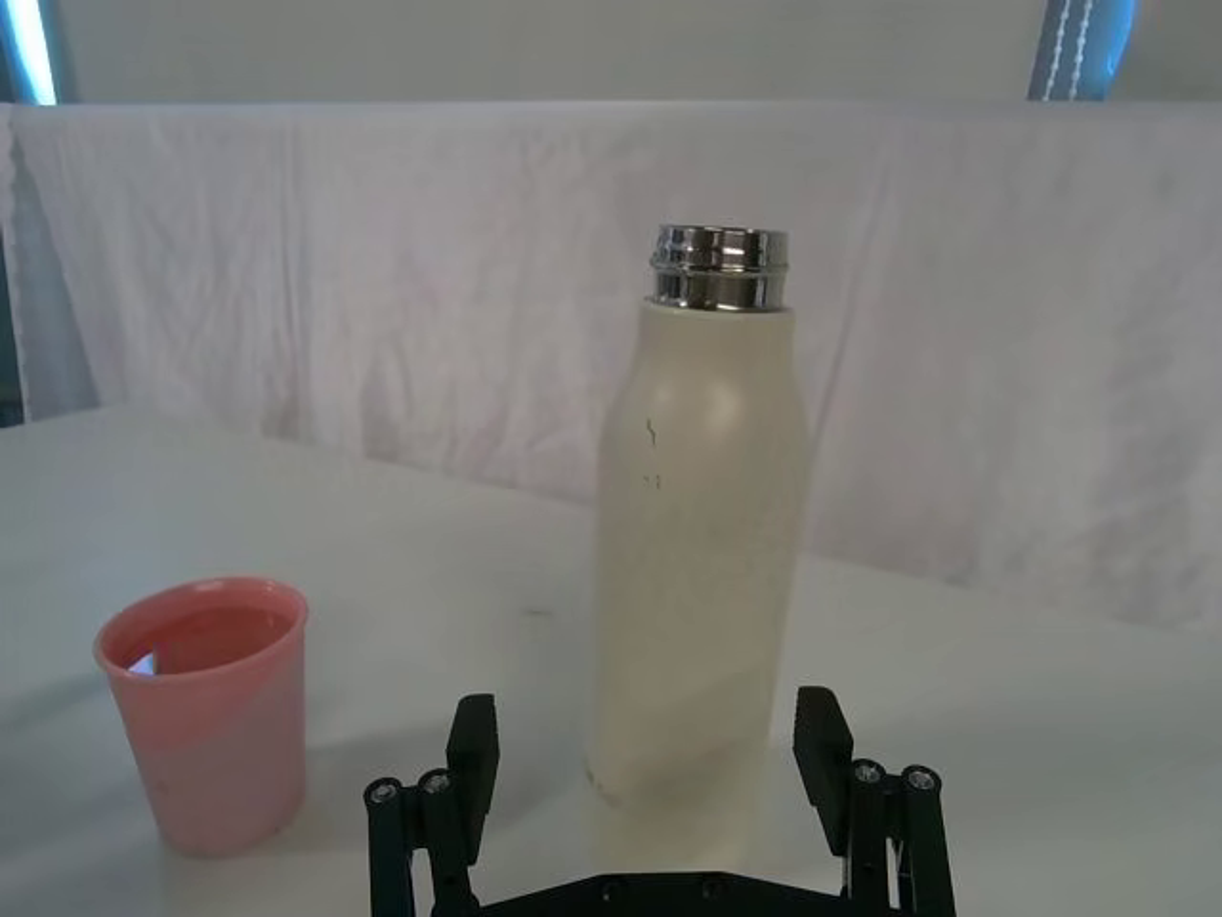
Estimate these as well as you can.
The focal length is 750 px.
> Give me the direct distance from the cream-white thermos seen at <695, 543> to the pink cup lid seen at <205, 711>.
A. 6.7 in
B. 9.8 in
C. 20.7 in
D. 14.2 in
A
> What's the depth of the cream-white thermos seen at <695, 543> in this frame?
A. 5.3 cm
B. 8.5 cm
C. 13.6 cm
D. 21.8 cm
D
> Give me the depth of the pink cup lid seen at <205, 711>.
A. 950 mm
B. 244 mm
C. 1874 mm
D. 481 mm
B
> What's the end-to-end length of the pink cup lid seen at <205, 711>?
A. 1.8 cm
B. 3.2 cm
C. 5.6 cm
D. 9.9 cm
D
